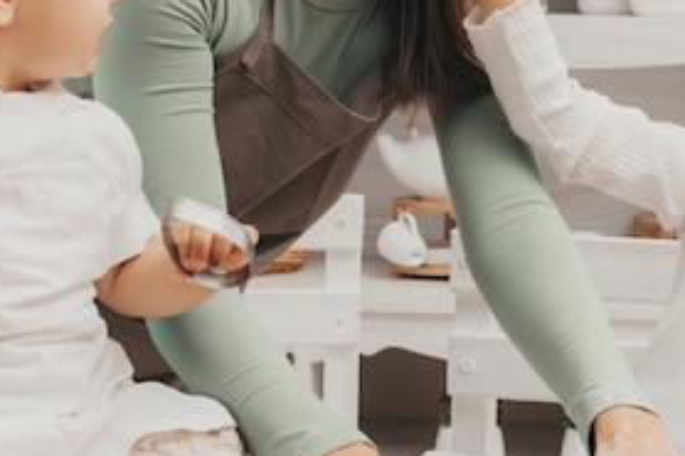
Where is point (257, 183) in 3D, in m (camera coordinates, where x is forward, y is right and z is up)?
(1.38, -0.08, 0.04)

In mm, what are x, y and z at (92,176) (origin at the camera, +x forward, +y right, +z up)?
(943, -153, 32)

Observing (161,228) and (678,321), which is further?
(678,321)

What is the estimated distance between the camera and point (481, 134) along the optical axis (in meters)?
1.30

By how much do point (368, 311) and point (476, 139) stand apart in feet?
5.10

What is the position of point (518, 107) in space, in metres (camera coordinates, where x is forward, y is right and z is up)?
(1.32, 0.16, 0.11)

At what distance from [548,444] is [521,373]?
108cm

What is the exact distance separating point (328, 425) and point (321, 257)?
195 centimetres

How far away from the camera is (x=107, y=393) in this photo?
3.20ft

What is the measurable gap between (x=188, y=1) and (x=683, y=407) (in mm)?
590

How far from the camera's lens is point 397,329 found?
9.29 ft

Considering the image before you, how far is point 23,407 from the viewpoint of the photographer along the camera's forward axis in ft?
2.95

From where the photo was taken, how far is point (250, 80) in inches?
49.7

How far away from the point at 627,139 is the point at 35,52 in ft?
2.34

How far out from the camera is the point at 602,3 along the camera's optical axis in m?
2.80

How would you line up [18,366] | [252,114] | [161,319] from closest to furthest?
[18,366], [161,319], [252,114]

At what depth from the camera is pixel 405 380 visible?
3476mm

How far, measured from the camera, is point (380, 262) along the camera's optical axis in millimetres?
3172

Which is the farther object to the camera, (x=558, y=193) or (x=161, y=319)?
(x=558, y=193)

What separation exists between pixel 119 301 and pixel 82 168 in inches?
4.0

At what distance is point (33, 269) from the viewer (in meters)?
0.90

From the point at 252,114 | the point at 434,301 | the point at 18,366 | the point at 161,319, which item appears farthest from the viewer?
the point at 434,301

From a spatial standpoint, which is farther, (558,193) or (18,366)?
(558,193)
